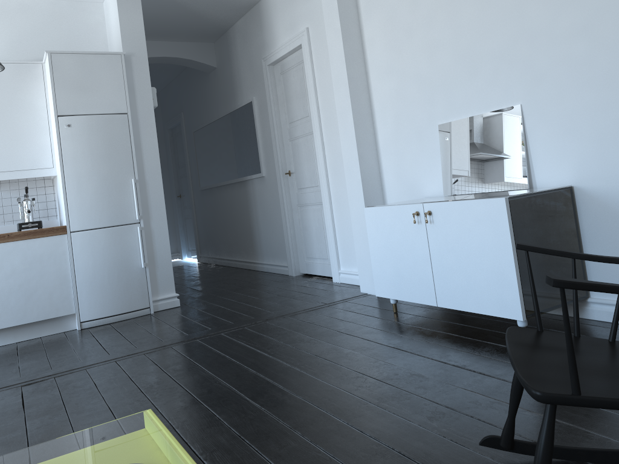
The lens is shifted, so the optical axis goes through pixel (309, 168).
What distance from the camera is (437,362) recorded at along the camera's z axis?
254 centimetres

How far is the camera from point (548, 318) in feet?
9.88

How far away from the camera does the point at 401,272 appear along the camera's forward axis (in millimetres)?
3391

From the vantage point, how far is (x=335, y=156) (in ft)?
16.3

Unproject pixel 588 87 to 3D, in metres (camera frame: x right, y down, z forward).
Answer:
(1.47, -0.42, 2.80)

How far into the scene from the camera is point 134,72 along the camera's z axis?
495 cm

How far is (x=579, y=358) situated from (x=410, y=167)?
276 cm

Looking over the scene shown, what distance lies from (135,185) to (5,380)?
6.49 feet

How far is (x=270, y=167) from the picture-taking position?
20.2 feet

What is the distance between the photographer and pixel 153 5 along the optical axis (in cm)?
572

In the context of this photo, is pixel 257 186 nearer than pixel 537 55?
No

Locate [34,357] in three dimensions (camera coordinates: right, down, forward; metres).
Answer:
(-1.90, 1.30, 3.68)

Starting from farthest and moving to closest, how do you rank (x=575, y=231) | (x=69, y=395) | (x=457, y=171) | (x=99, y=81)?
(x=575, y=231)
(x=99, y=81)
(x=457, y=171)
(x=69, y=395)

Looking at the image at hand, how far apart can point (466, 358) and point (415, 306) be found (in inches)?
46.4

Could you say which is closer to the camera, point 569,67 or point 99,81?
point 569,67

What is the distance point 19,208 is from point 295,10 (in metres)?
3.16

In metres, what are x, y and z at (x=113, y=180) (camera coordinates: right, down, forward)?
(-1.72, 0.11, 4.67)

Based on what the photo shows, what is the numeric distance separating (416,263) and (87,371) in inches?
81.6

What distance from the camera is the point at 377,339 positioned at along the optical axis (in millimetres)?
3038

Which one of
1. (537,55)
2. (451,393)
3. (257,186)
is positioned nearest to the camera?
(451,393)

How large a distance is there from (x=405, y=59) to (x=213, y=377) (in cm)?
258

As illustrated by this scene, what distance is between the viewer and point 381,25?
421 centimetres

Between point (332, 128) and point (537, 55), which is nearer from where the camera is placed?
point (537, 55)
